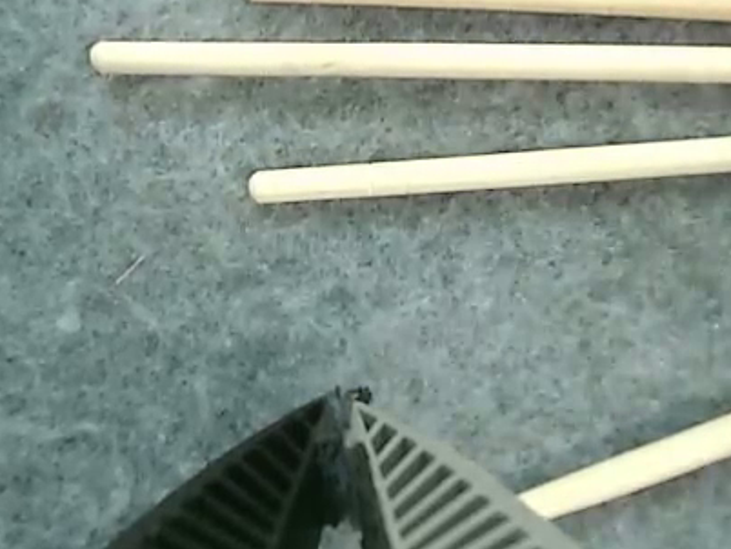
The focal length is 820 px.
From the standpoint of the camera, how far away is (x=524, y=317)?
0.136 metres

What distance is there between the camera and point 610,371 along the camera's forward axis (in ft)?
0.436

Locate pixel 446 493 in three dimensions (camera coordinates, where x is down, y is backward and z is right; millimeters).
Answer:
(27, -102, 10)

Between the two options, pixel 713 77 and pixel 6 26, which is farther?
pixel 6 26

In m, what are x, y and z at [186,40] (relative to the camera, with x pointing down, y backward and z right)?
(-0.042, -0.149, -0.032)

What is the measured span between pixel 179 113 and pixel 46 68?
2.7cm

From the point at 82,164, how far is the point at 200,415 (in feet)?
0.164

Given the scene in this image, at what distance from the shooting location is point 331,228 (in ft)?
0.464

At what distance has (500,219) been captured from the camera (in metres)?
0.138

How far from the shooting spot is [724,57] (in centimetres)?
13.2

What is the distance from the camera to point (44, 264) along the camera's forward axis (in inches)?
5.83

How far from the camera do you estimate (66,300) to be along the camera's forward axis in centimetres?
14.7

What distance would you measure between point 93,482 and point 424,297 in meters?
0.066

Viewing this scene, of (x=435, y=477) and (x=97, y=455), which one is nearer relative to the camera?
(x=435, y=477)

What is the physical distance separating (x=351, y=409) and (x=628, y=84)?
0.070 m

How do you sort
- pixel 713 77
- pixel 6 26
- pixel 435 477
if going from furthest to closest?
1. pixel 6 26
2. pixel 713 77
3. pixel 435 477

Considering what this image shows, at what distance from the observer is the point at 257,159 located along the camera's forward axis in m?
0.144

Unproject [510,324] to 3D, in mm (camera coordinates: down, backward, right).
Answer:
(8, -136, 24)

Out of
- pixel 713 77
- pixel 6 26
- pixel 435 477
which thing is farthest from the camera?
pixel 6 26

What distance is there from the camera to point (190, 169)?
0.146 metres

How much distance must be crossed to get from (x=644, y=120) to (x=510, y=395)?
0.165 feet

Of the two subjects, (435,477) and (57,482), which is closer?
(435,477)

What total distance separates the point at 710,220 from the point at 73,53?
11.5cm
